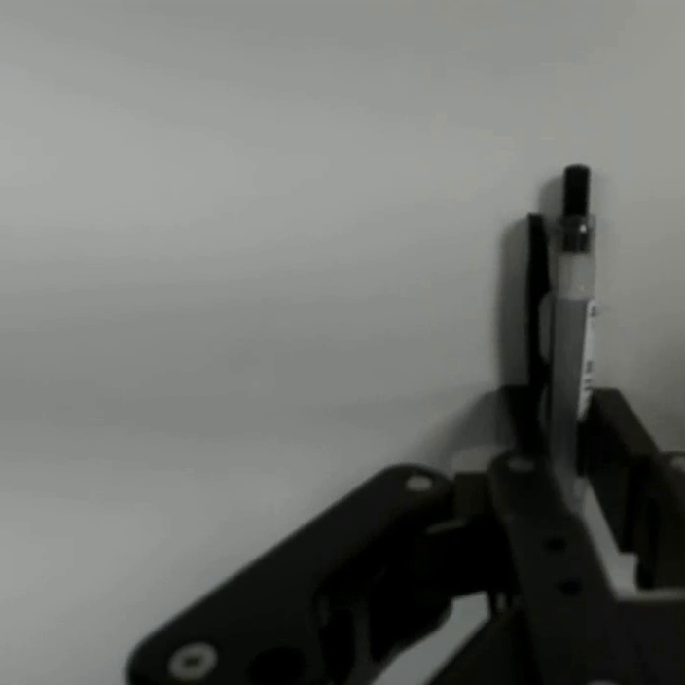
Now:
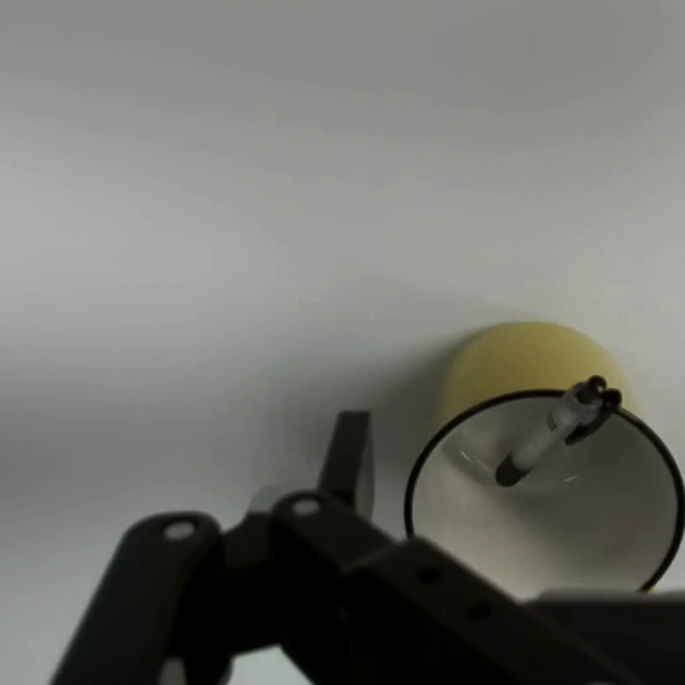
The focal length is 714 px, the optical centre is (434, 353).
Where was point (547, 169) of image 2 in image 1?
out of view
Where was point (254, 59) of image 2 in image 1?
out of view
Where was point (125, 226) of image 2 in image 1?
[294, 166]
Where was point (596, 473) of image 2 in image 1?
out of view
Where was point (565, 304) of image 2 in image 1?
out of view
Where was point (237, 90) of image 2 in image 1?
out of view
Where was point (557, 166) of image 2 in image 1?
out of view
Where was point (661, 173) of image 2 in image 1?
out of view
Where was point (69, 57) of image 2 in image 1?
out of view
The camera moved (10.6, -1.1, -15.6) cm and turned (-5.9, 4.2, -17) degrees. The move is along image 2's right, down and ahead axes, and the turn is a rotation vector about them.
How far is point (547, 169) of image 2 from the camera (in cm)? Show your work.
In image 1: out of view, so can't triangulate
Estimated depth ≈ 28.2 cm
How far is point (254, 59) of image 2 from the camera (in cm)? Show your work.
In image 1: out of view, so can't triangulate
Estimated depth ≈ 27.3 cm
